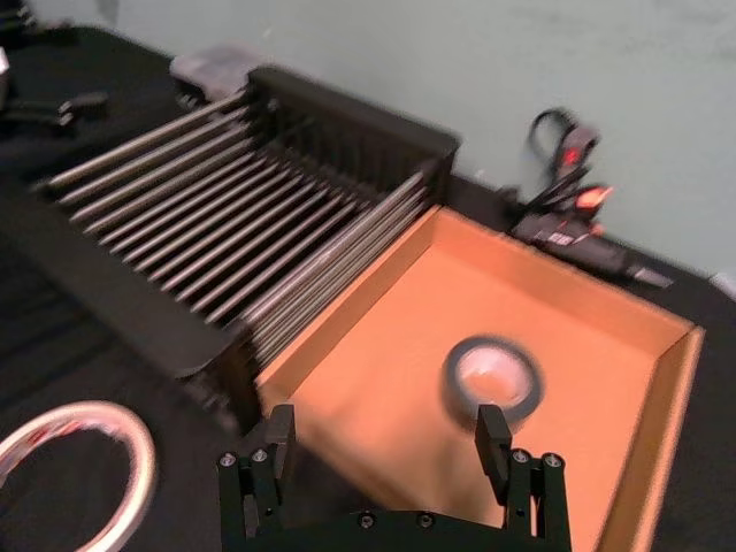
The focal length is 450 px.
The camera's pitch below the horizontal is 46 degrees.
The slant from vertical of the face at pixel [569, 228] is 42 degrees.
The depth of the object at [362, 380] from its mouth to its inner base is 1.5 in.
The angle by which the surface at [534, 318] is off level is 0 degrees.
